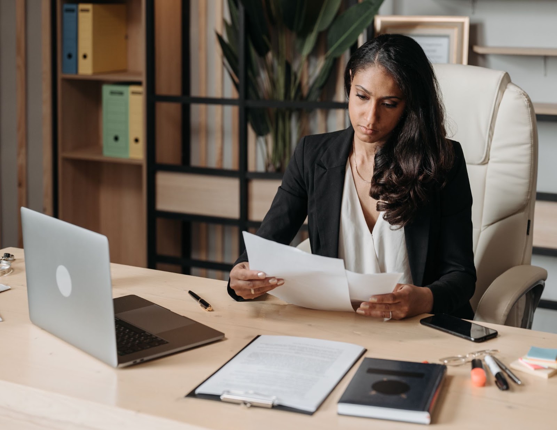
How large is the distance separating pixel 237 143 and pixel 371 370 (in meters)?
2.34

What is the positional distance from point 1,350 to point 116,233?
2.52 meters

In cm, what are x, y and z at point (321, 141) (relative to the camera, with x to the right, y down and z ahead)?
(12, -20, 180)

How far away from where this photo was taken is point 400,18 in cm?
273

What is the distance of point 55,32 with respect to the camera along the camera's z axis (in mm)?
3182

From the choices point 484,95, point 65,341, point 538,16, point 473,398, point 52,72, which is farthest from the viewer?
point 52,72

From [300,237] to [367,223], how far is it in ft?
4.91

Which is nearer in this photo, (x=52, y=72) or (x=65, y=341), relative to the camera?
(x=65, y=341)

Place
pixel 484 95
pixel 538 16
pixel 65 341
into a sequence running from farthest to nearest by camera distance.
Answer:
pixel 538 16
pixel 484 95
pixel 65 341

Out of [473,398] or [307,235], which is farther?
[307,235]

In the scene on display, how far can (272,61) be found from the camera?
311 cm

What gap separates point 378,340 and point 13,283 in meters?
0.88

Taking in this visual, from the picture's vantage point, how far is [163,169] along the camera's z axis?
312cm

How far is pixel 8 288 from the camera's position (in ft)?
4.97

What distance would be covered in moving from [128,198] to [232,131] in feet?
2.41

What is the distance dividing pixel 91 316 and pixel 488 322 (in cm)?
85

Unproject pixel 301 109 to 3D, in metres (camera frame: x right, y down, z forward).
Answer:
(0.11, -0.49, 3.09)

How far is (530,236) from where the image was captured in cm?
188

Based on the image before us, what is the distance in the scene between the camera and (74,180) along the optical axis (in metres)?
3.46

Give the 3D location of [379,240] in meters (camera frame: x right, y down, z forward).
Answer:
(0.26, 0.06, 1.67)

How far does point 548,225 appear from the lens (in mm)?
2637

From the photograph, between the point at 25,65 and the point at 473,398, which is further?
the point at 25,65

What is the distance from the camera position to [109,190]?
3.63m
